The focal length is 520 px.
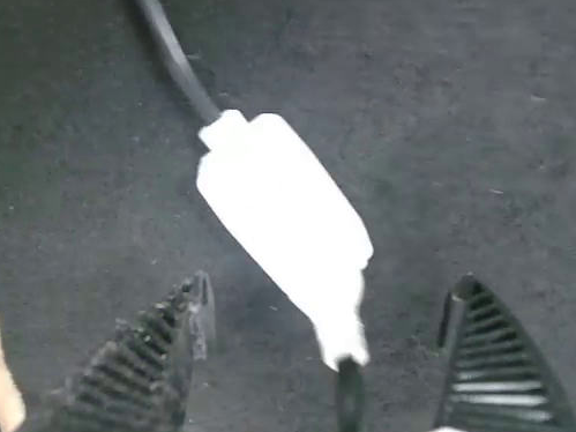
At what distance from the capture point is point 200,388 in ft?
0.648

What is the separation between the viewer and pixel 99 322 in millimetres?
181

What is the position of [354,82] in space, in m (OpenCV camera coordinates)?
(0.019, -0.038, 0.152)

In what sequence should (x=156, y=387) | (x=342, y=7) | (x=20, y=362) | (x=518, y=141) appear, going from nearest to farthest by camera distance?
(x=156, y=387)
(x=342, y=7)
(x=518, y=141)
(x=20, y=362)

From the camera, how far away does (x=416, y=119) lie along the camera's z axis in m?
0.158

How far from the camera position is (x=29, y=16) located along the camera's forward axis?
137 millimetres

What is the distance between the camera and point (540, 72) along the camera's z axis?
155 mm

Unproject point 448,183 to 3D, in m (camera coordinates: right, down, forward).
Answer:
(0.050, -0.010, 0.168)

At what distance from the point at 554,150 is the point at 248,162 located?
0.308 feet

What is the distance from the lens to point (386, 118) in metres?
0.157

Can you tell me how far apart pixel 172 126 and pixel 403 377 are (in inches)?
5.01

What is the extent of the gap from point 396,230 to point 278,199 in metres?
0.043

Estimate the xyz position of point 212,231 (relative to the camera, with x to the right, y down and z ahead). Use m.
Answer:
(-0.024, 0.005, 0.169)

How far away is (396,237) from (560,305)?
2.71 inches

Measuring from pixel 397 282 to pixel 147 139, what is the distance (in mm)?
96

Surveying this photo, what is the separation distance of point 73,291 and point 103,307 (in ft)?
0.038

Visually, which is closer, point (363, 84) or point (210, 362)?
point (363, 84)

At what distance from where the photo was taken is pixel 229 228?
169mm

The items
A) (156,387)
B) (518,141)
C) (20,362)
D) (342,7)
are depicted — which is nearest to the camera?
(156,387)

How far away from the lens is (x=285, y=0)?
14.1 cm

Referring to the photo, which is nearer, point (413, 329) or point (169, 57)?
point (169, 57)

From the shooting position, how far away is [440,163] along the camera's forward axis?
0.541 ft

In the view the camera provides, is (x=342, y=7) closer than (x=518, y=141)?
Yes
